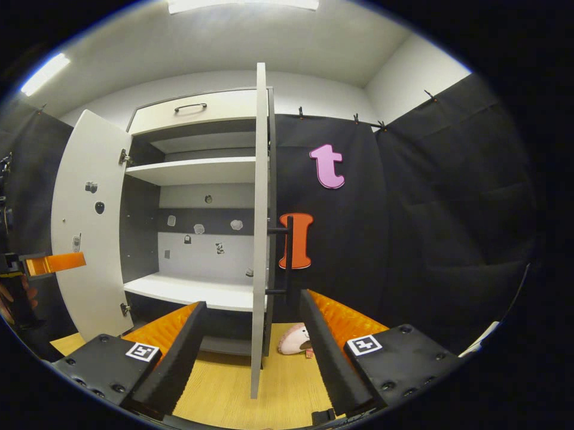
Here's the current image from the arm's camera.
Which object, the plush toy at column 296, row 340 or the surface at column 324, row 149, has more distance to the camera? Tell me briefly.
The more distant is the surface at column 324, row 149.

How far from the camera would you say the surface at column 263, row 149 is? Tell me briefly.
The surface at column 263, row 149 sits about 23.8 cm away.

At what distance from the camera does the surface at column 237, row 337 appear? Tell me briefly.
Around 50.8 cm.

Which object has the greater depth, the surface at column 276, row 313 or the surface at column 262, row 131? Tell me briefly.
That's the surface at column 276, row 313.

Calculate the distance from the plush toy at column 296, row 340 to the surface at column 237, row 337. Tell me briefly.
Estimated: 25.4 cm.

